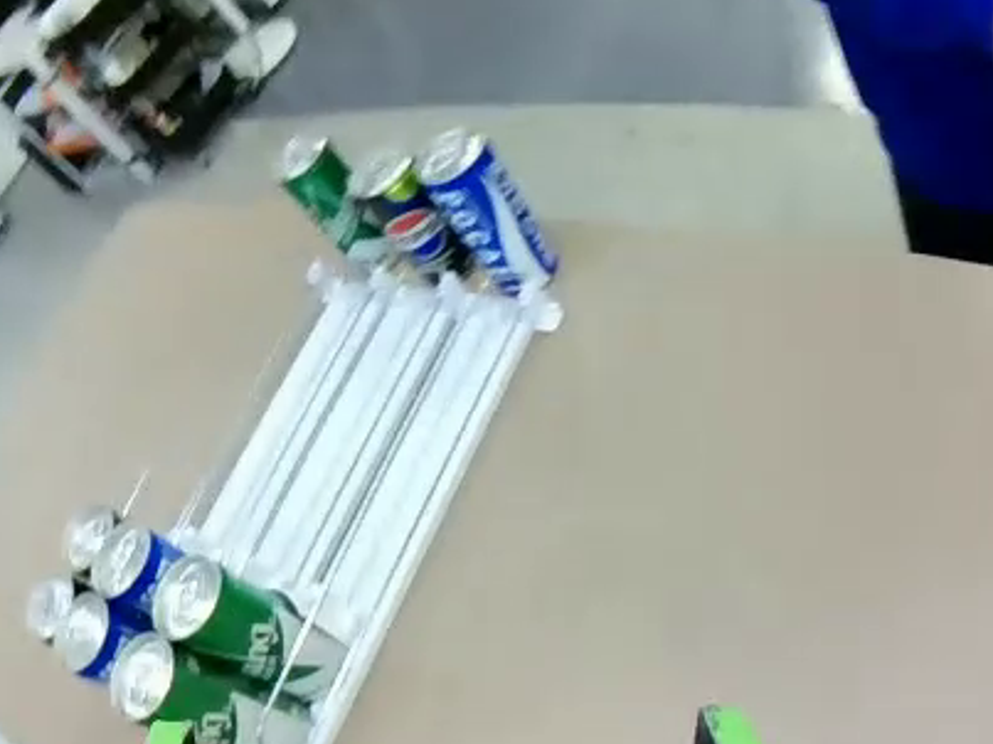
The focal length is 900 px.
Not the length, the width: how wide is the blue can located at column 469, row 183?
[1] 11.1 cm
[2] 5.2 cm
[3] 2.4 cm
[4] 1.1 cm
2
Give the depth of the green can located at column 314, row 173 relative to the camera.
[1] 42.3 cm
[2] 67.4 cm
2
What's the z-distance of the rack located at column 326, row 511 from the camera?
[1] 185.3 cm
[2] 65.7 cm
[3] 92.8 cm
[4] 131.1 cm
2
